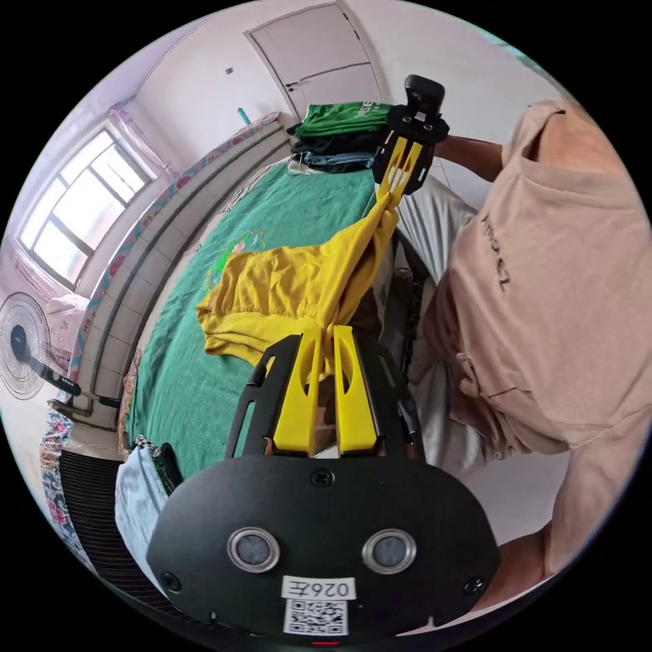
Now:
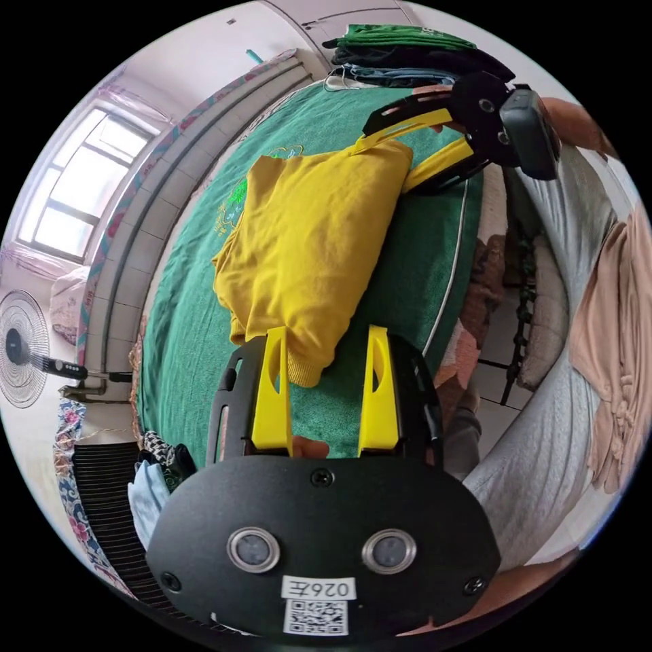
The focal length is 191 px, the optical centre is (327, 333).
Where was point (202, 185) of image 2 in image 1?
[193, 246]
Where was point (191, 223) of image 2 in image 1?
[185, 279]
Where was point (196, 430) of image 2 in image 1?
[182, 429]
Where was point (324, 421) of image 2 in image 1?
hidden
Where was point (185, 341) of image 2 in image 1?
[178, 366]
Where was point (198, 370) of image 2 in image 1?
[188, 385]
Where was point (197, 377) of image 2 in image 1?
[187, 390]
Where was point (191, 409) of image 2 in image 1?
[179, 415]
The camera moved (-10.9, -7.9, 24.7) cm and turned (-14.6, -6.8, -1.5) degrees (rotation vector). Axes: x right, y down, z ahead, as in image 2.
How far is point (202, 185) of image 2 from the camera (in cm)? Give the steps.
In image 1: (193, 246)
Lens distortion: too large to triangulate
Depth ≈ 74.7 cm
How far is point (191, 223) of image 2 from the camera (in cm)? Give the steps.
In image 1: (185, 279)
Lens distortion: too large to triangulate
Depth ≈ 60.3 cm
